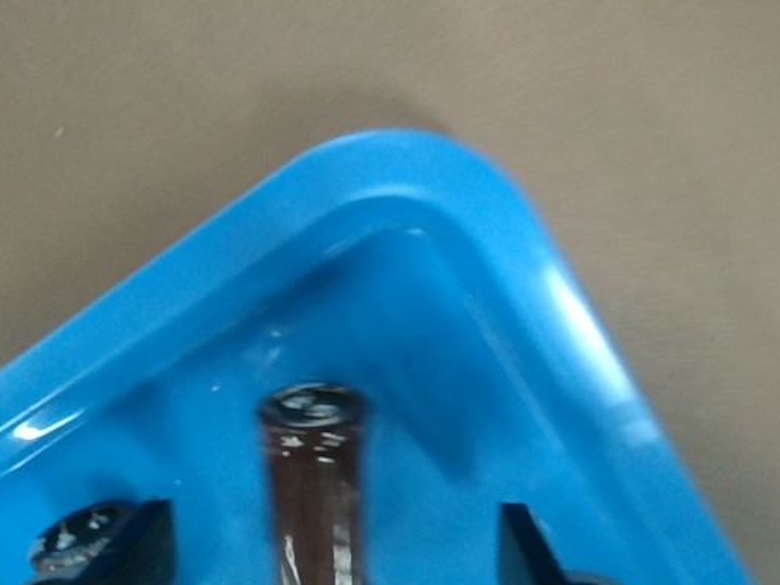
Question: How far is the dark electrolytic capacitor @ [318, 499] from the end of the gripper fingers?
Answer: 2.0 cm

